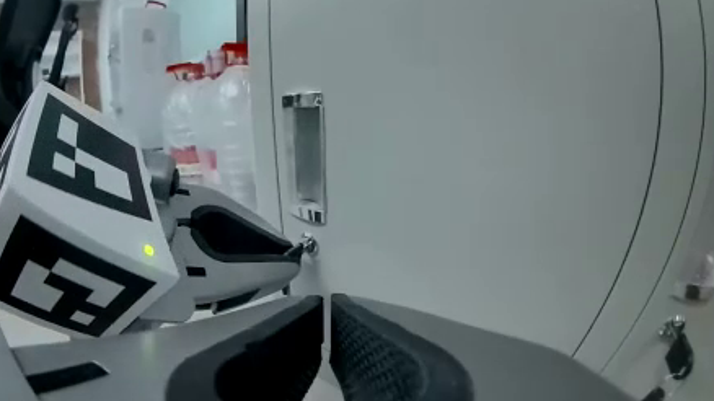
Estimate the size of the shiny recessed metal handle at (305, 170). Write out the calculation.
Actual size ≈ 12.1 cm
Edges: (302, 93), (307, 220)
Size in pixels = √((307 − 302)² + (220 − 93)²) = 127 px
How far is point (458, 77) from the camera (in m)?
0.138
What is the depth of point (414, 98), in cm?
15.7
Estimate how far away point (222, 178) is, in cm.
67.0
